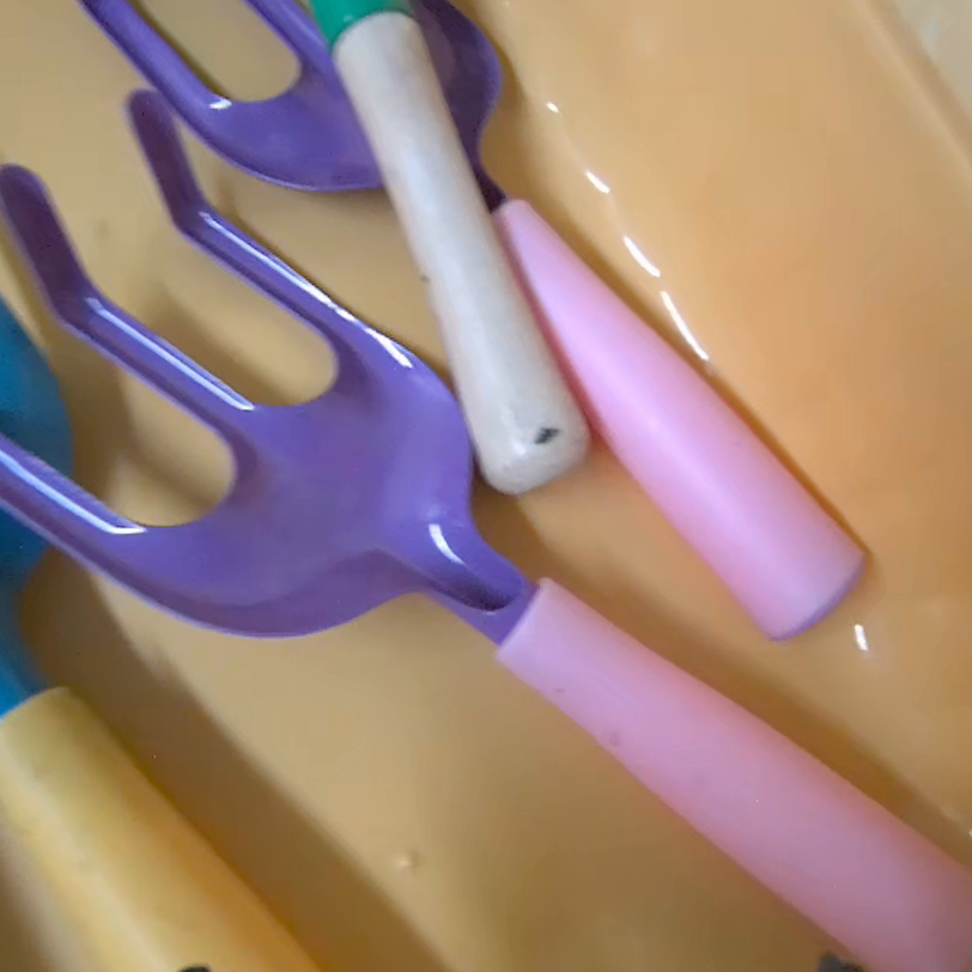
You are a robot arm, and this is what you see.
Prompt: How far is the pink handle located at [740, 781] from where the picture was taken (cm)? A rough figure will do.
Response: about 15 centimeters

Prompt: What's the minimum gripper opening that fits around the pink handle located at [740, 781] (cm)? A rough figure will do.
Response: about 2 centimeters

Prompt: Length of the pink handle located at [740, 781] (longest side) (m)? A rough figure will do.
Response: about 0.10 meters

